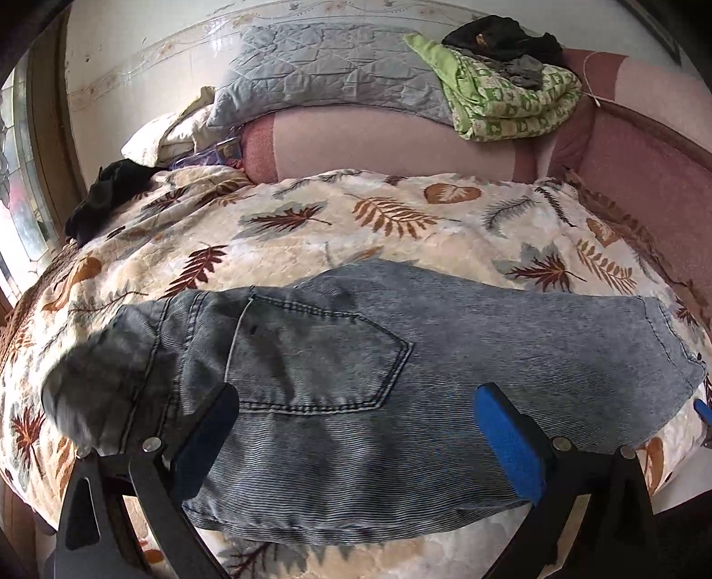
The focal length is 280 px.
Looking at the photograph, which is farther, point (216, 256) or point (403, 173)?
point (403, 173)

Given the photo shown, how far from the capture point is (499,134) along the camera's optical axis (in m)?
0.520

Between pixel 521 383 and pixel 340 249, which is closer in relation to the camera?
pixel 521 383

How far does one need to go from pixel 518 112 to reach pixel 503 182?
0.201 metres

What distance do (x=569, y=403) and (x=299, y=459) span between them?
0.205m

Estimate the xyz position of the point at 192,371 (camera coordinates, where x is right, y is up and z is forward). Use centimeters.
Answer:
(-10.6, -5.2, 15.3)

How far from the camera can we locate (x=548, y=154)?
0.601 metres

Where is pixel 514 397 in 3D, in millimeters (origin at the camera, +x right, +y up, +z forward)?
(117, -78, 170)

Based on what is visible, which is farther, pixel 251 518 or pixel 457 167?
pixel 457 167

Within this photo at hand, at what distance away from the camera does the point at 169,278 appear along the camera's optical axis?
1.003 ft

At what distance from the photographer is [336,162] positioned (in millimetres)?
610

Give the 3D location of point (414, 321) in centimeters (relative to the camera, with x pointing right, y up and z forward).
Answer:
(4.8, -2.6, 22.6)

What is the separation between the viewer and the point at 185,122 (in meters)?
0.533

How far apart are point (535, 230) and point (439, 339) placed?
0.329 m

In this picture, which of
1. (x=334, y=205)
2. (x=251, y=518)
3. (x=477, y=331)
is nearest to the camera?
(x=251, y=518)

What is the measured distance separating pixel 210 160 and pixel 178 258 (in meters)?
0.400

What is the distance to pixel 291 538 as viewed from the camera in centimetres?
10.4

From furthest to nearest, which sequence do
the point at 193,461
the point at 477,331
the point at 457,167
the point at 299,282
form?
1. the point at 457,167
2. the point at 299,282
3. the point at 477,331
4. the point at 193,461

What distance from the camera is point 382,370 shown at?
18.7 centimetres

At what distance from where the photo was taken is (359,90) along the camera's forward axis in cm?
52.3

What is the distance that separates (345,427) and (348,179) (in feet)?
1.681

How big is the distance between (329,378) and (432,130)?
24.87 inches

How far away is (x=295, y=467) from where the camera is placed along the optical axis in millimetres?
122
